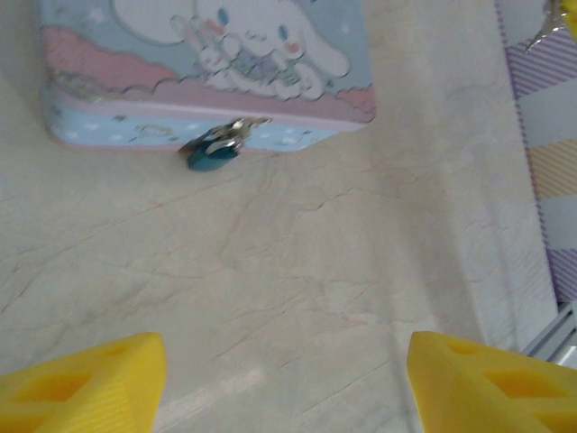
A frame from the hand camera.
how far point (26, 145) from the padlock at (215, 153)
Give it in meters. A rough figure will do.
approx. 0.09 m
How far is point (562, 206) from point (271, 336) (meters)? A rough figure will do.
approx. 0.58 m
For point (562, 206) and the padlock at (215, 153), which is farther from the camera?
point (562, 206)
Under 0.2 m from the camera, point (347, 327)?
no
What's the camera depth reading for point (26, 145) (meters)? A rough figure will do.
approx. 0.17 m
